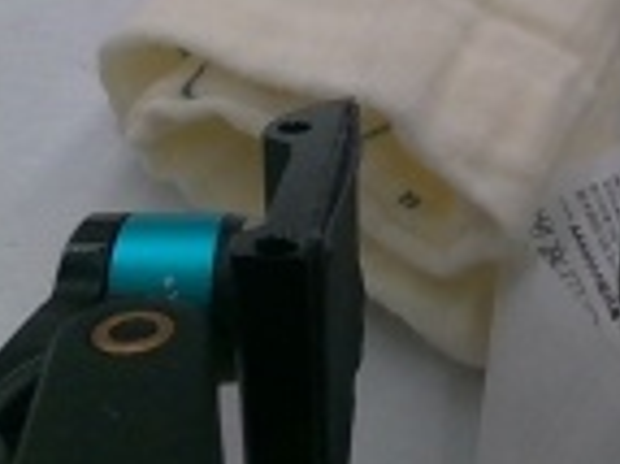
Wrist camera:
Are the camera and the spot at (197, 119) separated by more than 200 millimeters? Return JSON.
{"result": false}

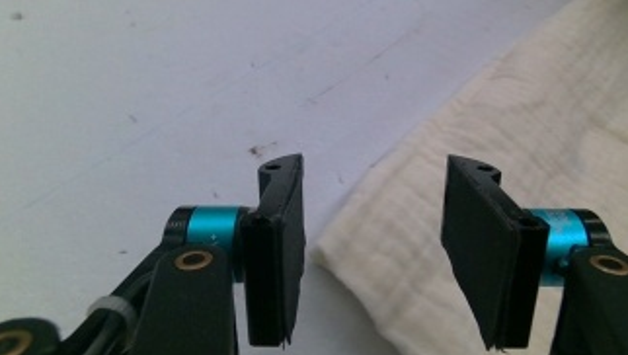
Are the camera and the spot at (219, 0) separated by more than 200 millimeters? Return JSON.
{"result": true}

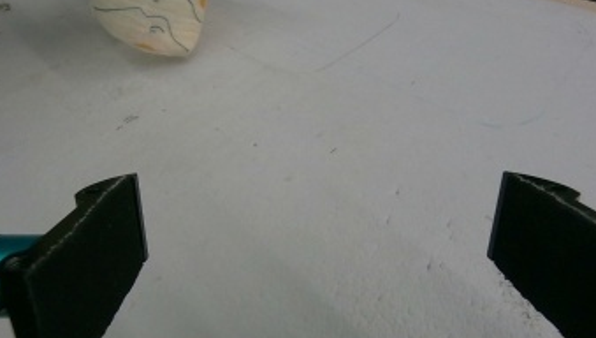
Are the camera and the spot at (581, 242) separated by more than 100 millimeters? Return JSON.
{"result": false}

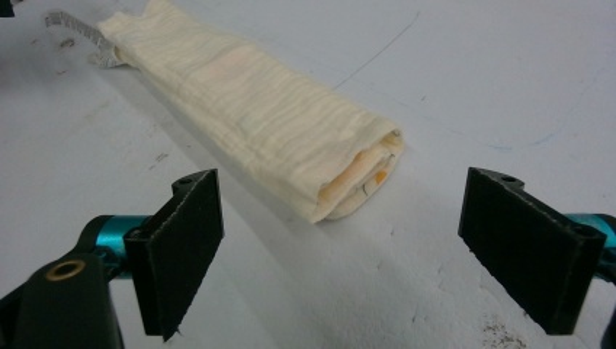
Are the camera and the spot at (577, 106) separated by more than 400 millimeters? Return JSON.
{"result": false}

